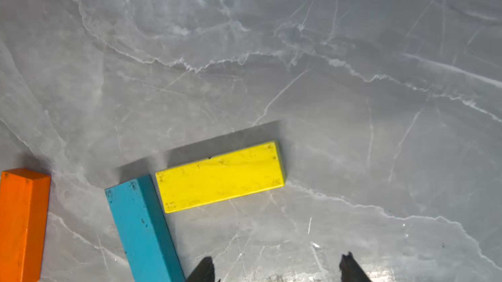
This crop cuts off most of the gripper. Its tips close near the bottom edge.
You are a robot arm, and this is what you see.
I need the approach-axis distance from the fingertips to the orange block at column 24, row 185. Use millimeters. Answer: ~79 millimeters
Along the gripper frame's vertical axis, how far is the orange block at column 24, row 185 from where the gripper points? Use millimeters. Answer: 20 millimeters down
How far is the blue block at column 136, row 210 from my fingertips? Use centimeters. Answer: ~12.6 centimeters
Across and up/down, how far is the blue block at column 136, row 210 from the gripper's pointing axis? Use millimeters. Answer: 105 millimeters left, then 28 millimeters down
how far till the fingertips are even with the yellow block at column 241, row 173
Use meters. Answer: ~0.067 meters
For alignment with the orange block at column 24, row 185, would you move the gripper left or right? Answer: left
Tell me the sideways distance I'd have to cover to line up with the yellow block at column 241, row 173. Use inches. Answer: 1.0 inches left
